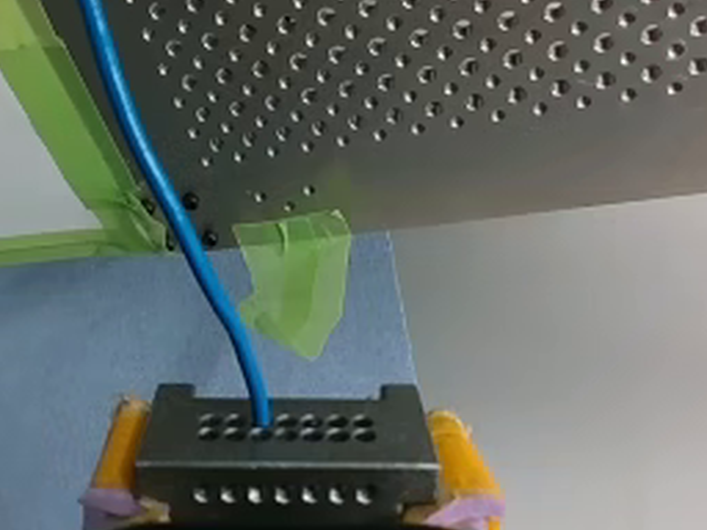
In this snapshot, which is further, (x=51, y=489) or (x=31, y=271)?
(x=51, y=489)

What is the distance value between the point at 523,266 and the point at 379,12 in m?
0.316

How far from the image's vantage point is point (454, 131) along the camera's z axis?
442mm

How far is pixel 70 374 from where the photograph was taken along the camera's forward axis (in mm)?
683

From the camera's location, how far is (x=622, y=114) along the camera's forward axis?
1.395ft

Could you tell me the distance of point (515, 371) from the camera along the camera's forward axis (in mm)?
699

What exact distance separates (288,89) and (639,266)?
35.1 cm

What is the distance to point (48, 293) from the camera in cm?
65.7

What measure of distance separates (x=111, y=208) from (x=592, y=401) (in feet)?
1.393

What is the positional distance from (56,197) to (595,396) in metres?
0.455

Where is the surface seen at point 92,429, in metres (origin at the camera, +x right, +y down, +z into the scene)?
(-0.226, 0.143, 0.700)

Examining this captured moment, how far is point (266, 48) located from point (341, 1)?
46mm

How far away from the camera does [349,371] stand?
69.1cm

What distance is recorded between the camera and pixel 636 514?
738 mm

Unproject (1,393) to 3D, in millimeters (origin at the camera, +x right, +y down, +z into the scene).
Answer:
(-302, 110, 687)

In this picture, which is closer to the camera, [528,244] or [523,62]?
[523,62]

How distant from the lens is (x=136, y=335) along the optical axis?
67.2 cm

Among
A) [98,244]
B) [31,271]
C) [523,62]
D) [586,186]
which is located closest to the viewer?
[523,62]

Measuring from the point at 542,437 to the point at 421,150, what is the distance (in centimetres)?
36.0

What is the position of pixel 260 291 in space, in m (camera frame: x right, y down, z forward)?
(-0.059, 0.017, 0.529)

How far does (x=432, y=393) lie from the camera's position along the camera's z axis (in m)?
0.718

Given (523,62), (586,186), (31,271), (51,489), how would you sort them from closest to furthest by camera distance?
1. (523,62)
2. (586,186)
3. (31,271)
4. (51,489)

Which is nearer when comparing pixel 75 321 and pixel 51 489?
pixel 75 321
